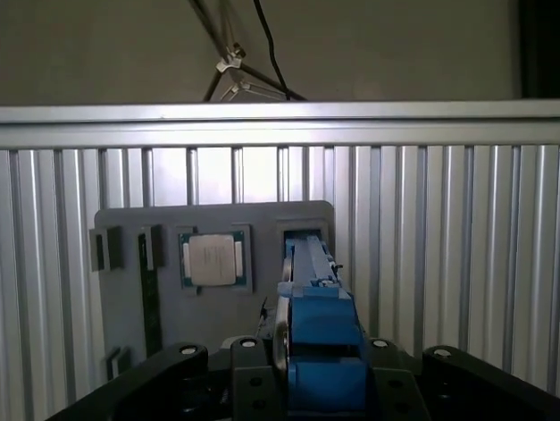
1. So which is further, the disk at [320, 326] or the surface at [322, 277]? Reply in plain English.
Of the pair the disk at [320, 326] and the surface at [322, 277], the one farther out is the surface at [322, 277].
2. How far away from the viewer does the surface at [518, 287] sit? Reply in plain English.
The range from the camera to the surface at [518, 287] is 0.306m.
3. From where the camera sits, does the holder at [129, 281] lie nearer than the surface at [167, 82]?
yes
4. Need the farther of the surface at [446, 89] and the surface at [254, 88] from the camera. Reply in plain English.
Of the two, the surface at [446, 89] and the surface at [254, 88], the farther is the surface at [446, 89].
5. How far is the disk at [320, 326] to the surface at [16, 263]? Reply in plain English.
From the disk at [320, 326] to the surface at [16, 263] it is 0.320m.
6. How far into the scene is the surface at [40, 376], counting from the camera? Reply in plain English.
The camera is separated from the surface at [40, 376] by 0.316m.
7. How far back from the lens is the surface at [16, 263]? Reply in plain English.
Relative to the camera, the surface at [16, 263] sits at a depth of 0.313m.
